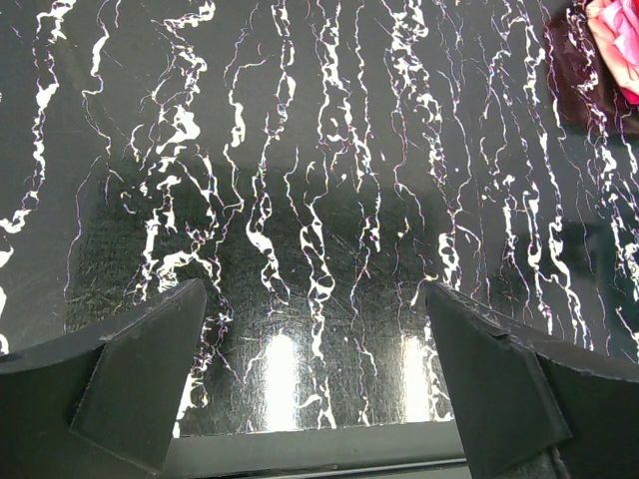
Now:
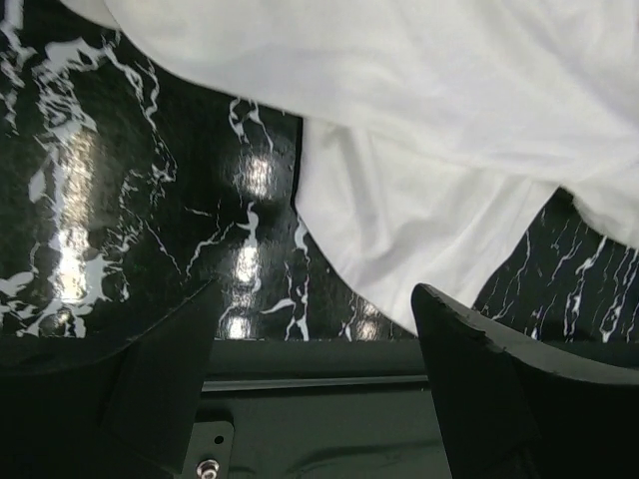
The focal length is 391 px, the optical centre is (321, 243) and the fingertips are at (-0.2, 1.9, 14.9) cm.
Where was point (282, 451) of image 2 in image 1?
out of view
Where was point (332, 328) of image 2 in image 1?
[352, 416]
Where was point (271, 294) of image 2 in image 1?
[302, 392]
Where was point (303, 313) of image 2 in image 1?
[327, 405]
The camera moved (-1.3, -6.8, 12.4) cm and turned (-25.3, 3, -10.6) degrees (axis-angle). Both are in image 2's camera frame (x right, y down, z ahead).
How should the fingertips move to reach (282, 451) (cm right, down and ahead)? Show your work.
In image 1: out of view, so can't triangulate
Depth by eye ≈ 28.4 cm
Right of the camera ≈ -2.9 cm
Down from the camera ≈ 15.3 cm
From the fingertips = (right, down, depth) − fingertips = (-2.9, 15.3, 28.4) − (-0.2, 1.9, 14.9) = (-2.7, 13.4, 13.5) cm
Would closing now pinch that exact spot? no
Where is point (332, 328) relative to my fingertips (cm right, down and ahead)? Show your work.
In image 1: (352, 416)
Lens distortion: small
Without the rotation = (352, 416) rotated by (25.3, -3, 10.6) degrees = (315, 235)
Parallax in y = 235 − 328 = -93 px
Pixels from centre = 235 − 243 = -8 px
Depth = (focal length × move down − pixels from centre × move ahead) / parallax = (391 × (-6.8) − (-8) × 12.4) / (-93) = (-2658.8 − (-99.2)) / (-93) = -2559.6 / (-93) = 27.5 cm
Right of the camera = (x − centre x) × depth / focal length = (332 − 321) × 27.5 / 391 = 0.8 cm
Down from the camera = (y − centre y) × depth / focal length = (328 − 243) × 27.5 / 391 = 6.0 cm
From the fingertips = (right, down, depth) − fingertips = (0.8, 6.0, 27.5) − (-0.2, 1.9, 14.9) = (1.0, 4.1, 12.6) cm
Would closing now pinch that exact spot? no
